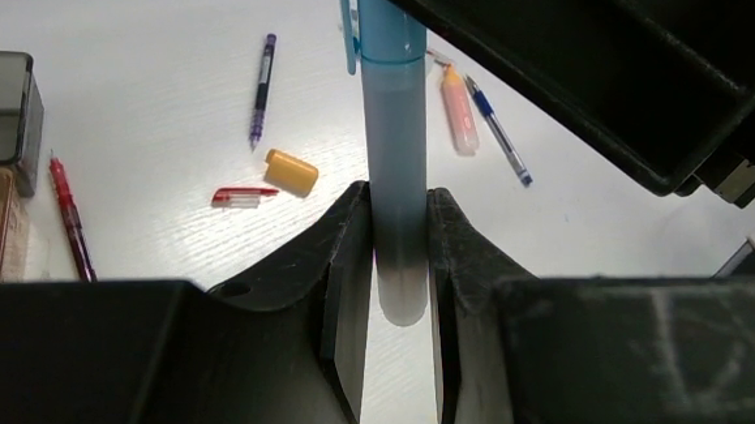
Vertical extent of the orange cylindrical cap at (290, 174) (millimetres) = 17
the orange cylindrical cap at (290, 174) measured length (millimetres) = 41
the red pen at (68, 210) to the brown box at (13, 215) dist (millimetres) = 44
